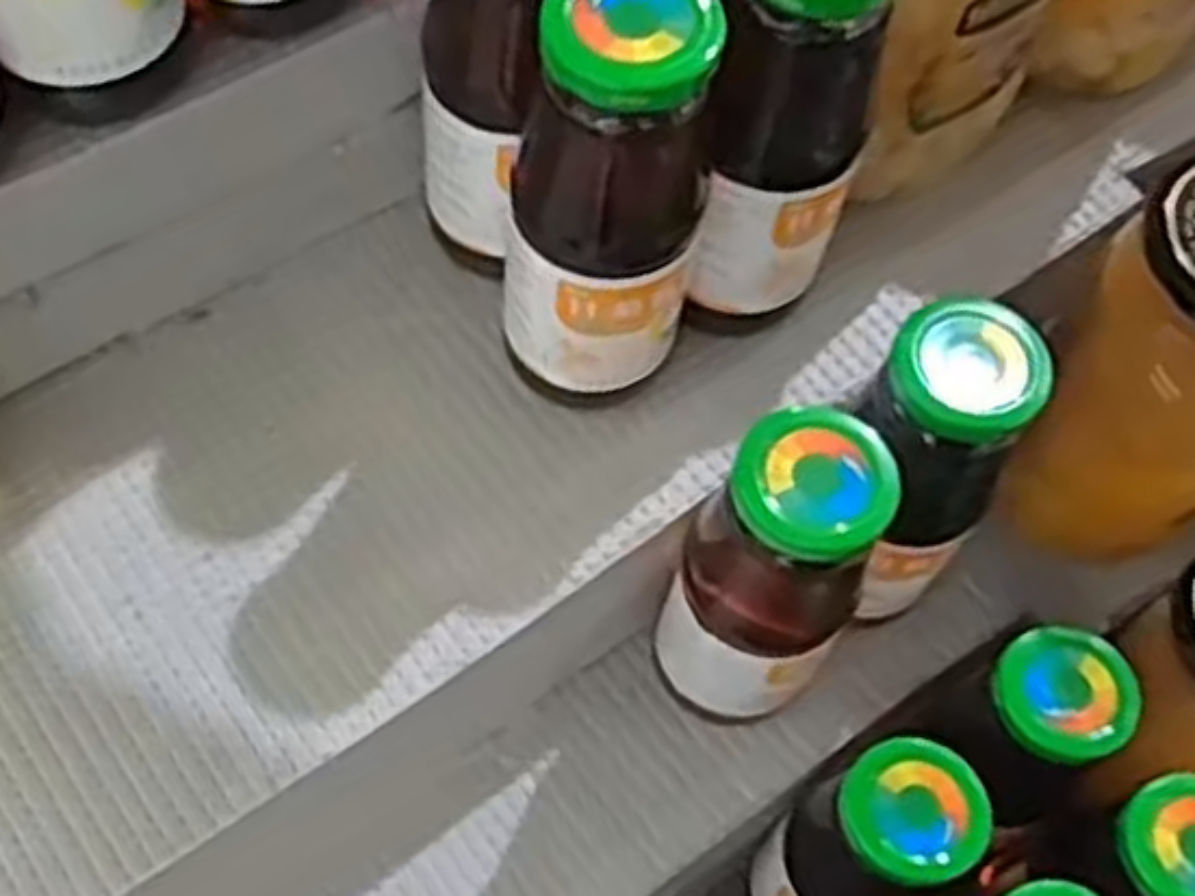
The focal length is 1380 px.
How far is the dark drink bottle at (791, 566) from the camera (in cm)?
47.0
